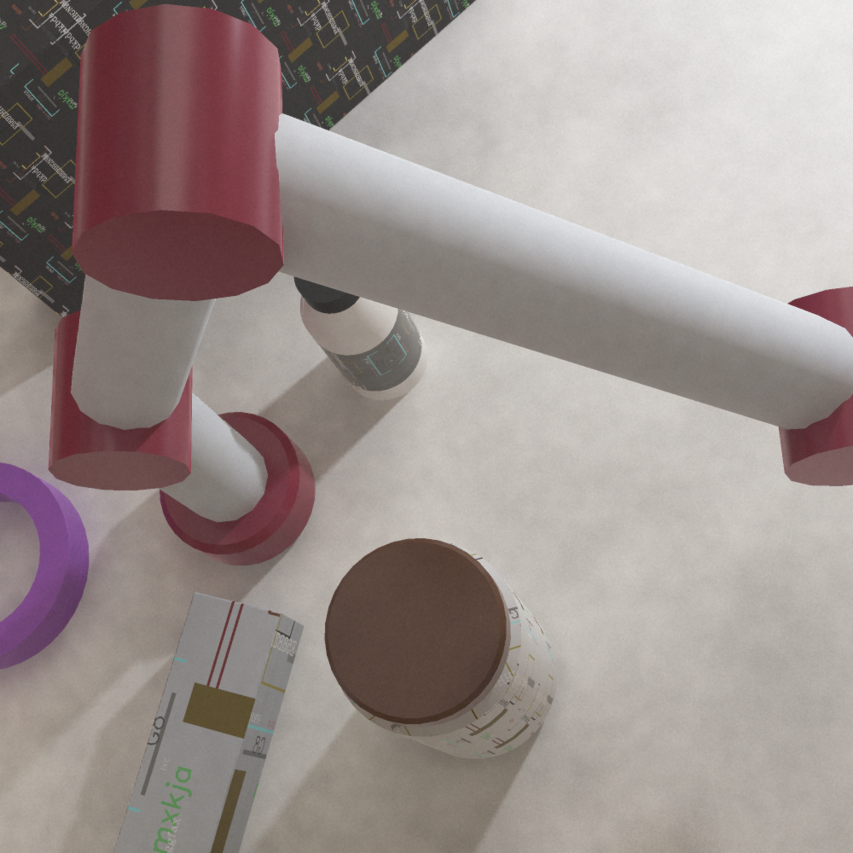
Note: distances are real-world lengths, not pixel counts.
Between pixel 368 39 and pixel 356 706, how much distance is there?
1.228 feet

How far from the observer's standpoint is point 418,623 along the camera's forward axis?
1.714ft

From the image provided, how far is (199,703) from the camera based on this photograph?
0.640 metres

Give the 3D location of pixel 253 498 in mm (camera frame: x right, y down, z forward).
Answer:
(-85, 35, 663)

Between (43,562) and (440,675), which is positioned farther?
(43,562)

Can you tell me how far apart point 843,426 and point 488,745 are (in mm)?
214

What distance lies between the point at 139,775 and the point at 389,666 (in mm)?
182

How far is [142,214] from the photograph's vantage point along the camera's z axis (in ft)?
1.127

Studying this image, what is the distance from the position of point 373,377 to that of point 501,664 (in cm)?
20.5

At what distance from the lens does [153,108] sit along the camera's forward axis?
0.352m

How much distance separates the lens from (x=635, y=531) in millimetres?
661

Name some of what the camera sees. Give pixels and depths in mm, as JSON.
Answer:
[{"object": "bottle", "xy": [364, 340], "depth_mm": 635}]

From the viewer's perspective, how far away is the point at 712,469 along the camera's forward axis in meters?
0.662

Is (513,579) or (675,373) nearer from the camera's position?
(675,373)

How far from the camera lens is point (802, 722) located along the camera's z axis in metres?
0.618

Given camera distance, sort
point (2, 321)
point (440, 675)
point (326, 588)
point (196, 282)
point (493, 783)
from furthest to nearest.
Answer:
1. point (2, 321)
2. point (326, 588)
3. point (493, 783)
4. point (440, 675)
5. point (196, 282)

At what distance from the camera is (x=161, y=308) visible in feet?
1.383

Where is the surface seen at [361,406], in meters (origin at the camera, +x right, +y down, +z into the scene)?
(-0.034, -0.011, 0.712)
